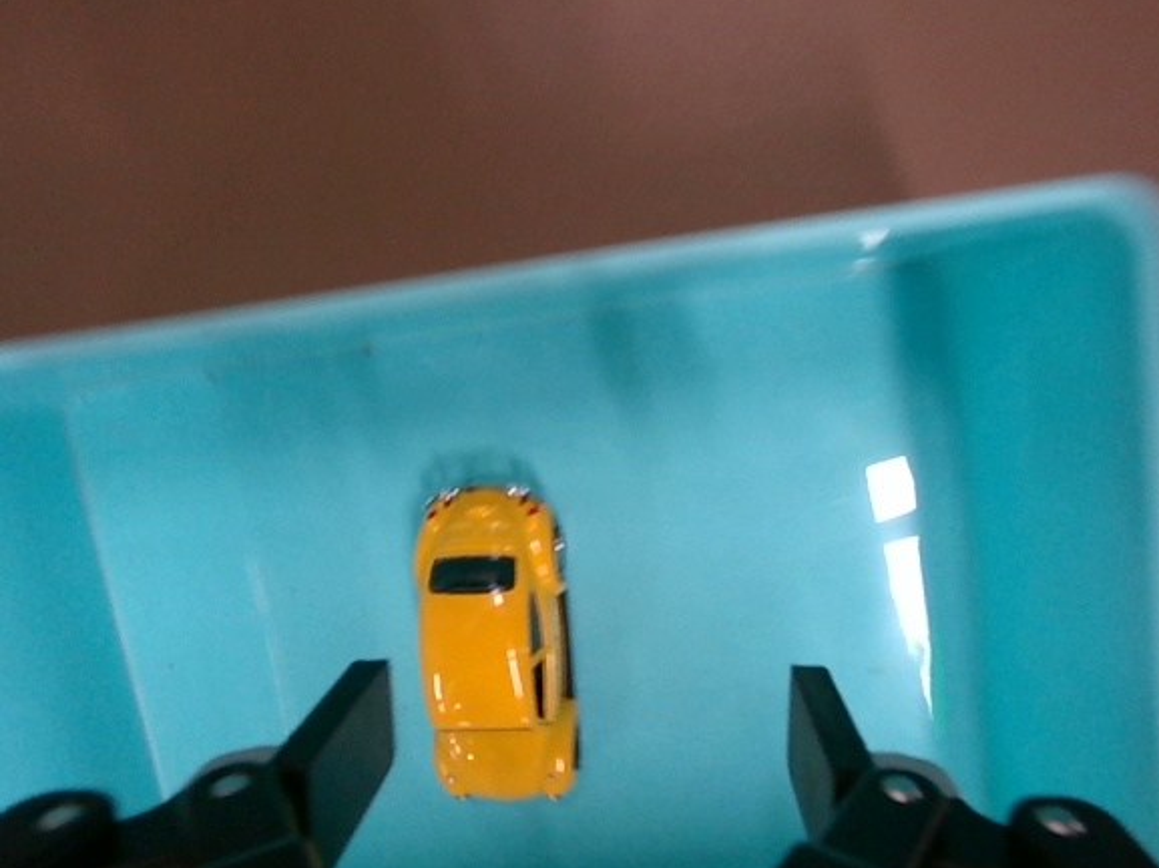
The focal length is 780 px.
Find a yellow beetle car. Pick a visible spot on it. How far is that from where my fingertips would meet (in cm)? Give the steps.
Where the fingertips would meet: at (596, 692), depth: about 16.4 cm
Yellow beetle car: at (497, 643), depth: about 23.1 cm
Forward = object depth - fingertip depth = 23.1 - 16.4 = 6.7 cm
Right of the fingertips: about -3.4 cm
Down from the fingertips: about 1.0 cm
Straight-line distance = sqrt(forward^2 + right^2 + down^2) = sqrt(6.7^2 + (-3.4)^2 + 1.0^2) = 7.6 cm
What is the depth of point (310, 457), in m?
0.261
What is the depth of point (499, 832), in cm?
27.8
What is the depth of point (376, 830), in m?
0.280
